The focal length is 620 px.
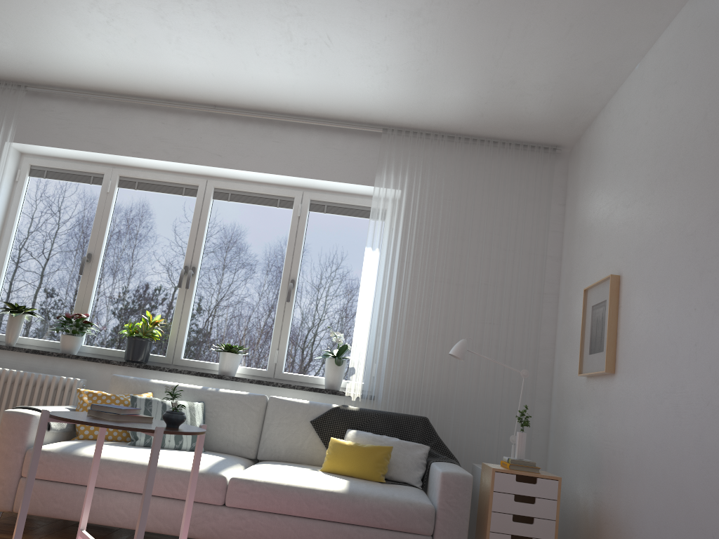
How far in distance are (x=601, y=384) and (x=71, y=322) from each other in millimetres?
3553

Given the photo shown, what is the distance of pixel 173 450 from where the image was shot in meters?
3.55

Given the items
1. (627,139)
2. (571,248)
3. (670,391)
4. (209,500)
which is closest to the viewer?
(670,391)

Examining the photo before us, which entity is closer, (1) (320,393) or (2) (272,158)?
(1) (320,393)

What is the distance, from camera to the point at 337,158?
4655 millimetres

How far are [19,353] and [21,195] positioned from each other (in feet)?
4.24

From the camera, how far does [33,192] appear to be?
4914 millimetres

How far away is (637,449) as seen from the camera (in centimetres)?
284

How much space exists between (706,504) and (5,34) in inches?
184

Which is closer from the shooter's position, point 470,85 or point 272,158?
point 470,85

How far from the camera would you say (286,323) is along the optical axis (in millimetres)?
4638

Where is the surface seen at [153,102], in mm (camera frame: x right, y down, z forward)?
(-1552, -1343, 4688)

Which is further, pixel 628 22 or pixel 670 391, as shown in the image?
pixel 628 22

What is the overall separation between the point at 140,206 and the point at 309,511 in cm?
289

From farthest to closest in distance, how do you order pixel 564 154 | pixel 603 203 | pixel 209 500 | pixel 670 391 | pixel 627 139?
pixel 564 154 > pixel 603 203 > pixel 627 139 > pixel 209 500 > pixel 670 391

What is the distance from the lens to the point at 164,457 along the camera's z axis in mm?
3292

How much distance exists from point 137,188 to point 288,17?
210cm

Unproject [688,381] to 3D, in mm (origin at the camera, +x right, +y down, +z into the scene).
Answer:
(1300, 400, 2461)

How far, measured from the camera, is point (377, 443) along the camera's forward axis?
145 inches

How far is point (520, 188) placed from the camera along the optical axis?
178 inches

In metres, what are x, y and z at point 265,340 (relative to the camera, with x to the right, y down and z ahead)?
(-0.70, 0.45, 4.65)

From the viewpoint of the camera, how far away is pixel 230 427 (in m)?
3.88

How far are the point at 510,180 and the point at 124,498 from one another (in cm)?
322
